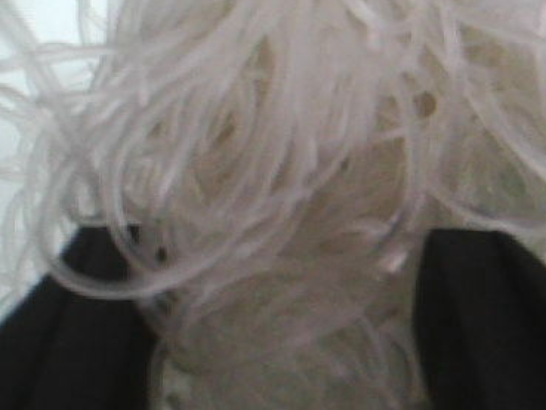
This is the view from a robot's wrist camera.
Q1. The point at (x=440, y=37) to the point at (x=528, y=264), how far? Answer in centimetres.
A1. approx 4.3 centimetres

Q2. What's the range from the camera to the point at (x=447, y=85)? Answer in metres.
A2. Around 0.121 metres.

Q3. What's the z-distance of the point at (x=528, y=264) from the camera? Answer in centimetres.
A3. It's roughly 9.9 centimetres from the lens.

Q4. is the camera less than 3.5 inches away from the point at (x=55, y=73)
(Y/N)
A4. N

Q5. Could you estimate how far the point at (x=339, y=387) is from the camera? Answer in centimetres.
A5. Approximately 12.0 centimetres.

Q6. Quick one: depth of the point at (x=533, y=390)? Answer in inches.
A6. I'd say 3.3 inches.

